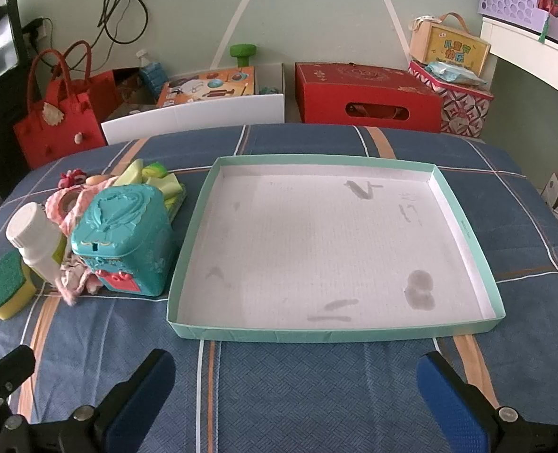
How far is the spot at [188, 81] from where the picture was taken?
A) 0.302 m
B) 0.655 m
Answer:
B
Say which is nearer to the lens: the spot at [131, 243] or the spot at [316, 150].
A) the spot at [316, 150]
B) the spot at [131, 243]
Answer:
B
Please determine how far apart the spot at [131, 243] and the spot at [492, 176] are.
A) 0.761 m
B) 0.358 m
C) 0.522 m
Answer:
C
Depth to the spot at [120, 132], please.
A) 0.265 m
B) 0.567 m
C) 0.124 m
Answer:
B
